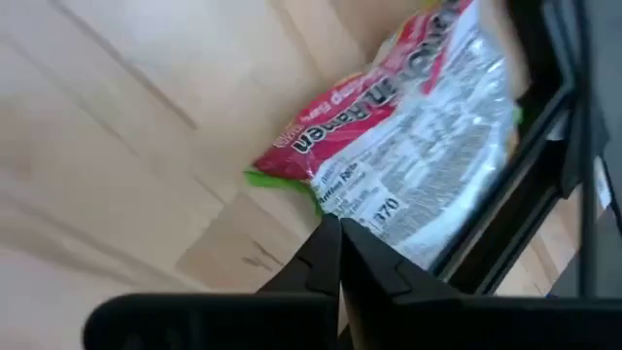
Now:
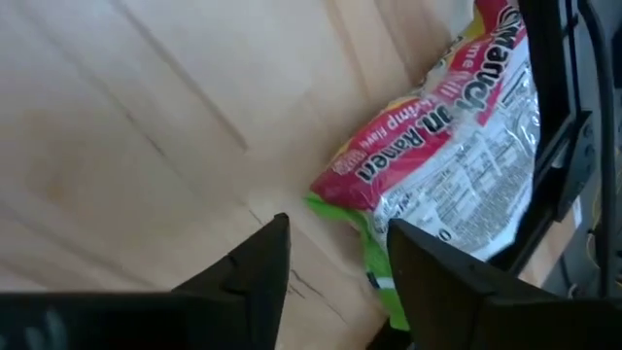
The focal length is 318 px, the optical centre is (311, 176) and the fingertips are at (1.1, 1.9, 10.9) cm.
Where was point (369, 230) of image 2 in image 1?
[312, 201]
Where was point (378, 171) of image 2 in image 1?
[313, 142]
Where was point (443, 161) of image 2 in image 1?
[387, 132]
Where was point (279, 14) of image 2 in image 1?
out of view
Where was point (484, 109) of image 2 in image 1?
[428, 79]
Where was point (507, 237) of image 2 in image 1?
[465, 203]
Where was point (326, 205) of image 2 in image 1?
[266, 177]
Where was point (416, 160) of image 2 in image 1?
[356, 132]
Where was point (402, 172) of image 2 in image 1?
[341, 143]
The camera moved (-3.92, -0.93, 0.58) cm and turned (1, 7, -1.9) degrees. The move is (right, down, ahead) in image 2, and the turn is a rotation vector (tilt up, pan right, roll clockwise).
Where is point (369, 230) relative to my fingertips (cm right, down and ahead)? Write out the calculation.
Same point in image 1: (312, 201)
Lens distortion: small
With the camera's turn undone = (312, 201) rotated by (-1, -7, 1.9) degrees = (272, 206)
Disparity in x = 272 - 369 = -97 px
Pixels from centre = 272 - 311 = -39 px
Depth = (focal length * move right - pixels from centre * move ahead) / disparity = (318 * (-3.92) - (-39) * 0.58) / (-97) = (-1246.56 - (-22.62)) / (-97) = -1223.94 / (-97) = 12.6 cm
Right of the camera = (x - centre x) * depth / focal length = (369 - 311) * 12.6 / 318 = 2.3 cm
Down from the camera = (y - centre y) * depth / focal length = (230 - 176) * 12.6 / 318 = 2.1 cm
Offset = (right, down, depth) - fingertips = (2.3, 2.1, 12.6) - (1.1, 1.9, 10.9) = (1.2, 0.2, 1.7) cm
Is that point where the fingertips would close? no
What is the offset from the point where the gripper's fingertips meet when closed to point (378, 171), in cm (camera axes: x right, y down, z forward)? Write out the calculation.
Same point in image 1: (313, 142)
Lens distortion: small
With the camera's turn undone = (313, 142) rotated by (-1, -7, 1.9) degrees = (275, 147)
Disparity in x = 275 - 378 = -103 px
Pixels from centre = 275 - 311 = -36 px
Depth = (focal length * move right - pixels from centre * move ahead) / disparity = (318 * (-3.92) - (-36) * 0.58) / (-103) = (-1246.56 - (-20.88)) / (-103) = -1225.68 / (-103) = 11.9 cm
Right of the camera = (x - centre x) * depth / focal length = (378 - 311) * 11.9 / 318 = 2.5 cm
Down from the camera = (y - centre y) * depth / focal length = (171 - 176) * 11.9 / 318 = -0.2 cm
Offset = (right, down, depth) - fingertips = (2.5, -0.2, 11.9) - (1.1, 1.9, 10.9) = (1.4, -2.1, 1.0) cm
Is that point where the fingertips would close? no
